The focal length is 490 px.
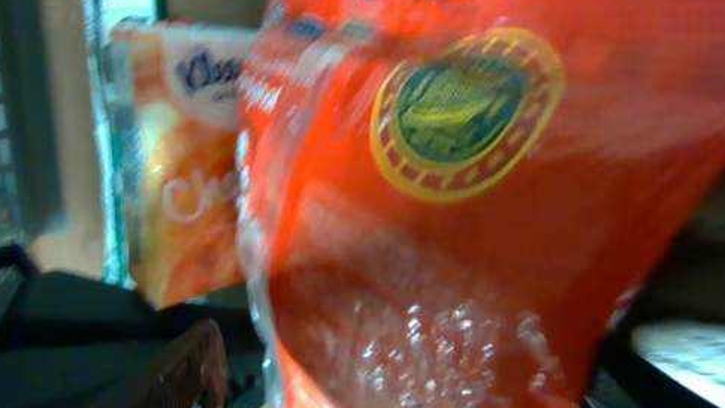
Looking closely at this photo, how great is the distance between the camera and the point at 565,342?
2.77 inches

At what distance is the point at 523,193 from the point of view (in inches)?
2.77

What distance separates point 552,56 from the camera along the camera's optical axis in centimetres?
7.5

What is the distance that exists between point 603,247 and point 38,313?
14.4cm

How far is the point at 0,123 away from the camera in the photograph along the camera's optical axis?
0.50 meters

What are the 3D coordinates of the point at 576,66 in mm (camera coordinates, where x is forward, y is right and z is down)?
(73, 33, -21)

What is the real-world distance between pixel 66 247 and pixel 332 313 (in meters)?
0.61

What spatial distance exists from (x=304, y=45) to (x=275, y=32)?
0.043 feet

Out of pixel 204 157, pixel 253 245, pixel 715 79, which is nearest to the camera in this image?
pixel 715 79

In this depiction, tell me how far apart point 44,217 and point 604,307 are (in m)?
0.63

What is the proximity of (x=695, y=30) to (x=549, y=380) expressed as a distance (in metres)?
0.06

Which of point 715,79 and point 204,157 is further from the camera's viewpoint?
point 204,157

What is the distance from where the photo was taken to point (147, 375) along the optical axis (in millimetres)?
70

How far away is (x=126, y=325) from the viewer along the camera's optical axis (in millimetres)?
142

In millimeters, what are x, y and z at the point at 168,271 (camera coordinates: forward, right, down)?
(132, -52, 18)

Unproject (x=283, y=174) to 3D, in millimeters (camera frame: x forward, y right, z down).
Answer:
(96, -15, -6)

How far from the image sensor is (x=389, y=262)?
8.1cm

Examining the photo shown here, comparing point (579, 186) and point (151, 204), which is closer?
point (579, 186)

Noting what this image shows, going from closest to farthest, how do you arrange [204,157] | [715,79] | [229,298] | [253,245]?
1. [715,79]
2. [253,245]
3. [204,157]
4. [229,298]

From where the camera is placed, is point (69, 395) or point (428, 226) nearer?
point (428, 226)

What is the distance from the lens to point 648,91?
2.71 inches

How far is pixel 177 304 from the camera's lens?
0.15 metres

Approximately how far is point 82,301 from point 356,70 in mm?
113
